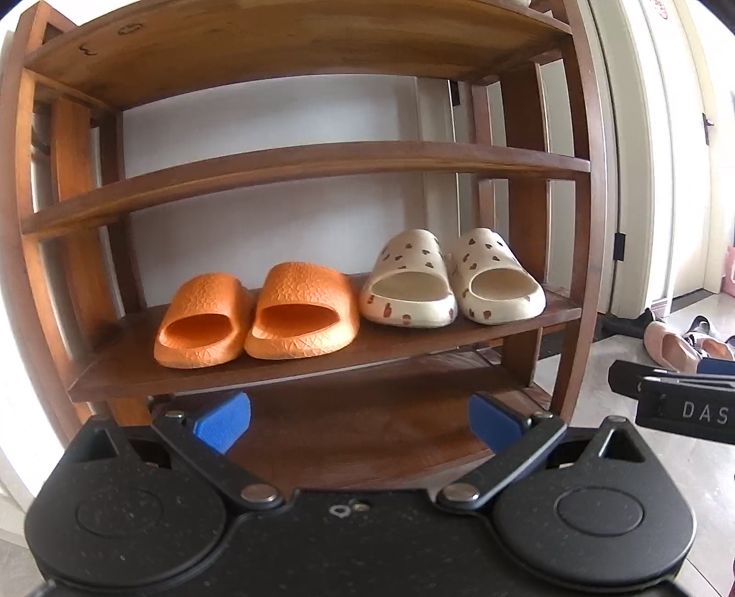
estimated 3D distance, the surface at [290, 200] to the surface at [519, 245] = 0.384 m.
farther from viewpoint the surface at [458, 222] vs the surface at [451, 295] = The surface at [458, 222].
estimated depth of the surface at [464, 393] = 0.545 m.
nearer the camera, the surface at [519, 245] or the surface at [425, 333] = The surface at [425, 333].
